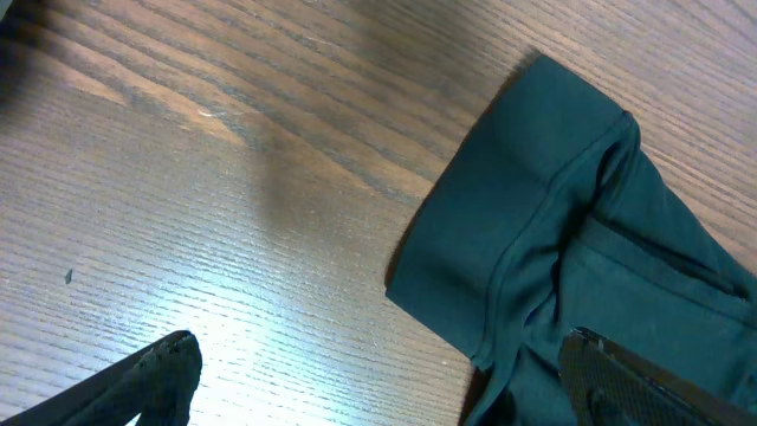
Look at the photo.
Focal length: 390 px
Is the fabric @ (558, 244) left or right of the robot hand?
right
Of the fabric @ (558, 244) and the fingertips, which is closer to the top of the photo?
the fabric @ (558, 244)
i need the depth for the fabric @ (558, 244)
24.7 cm
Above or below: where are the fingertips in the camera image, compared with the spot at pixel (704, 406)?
above
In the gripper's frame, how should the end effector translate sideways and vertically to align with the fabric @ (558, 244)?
right by 11.5 cm, down by 5.4 cm
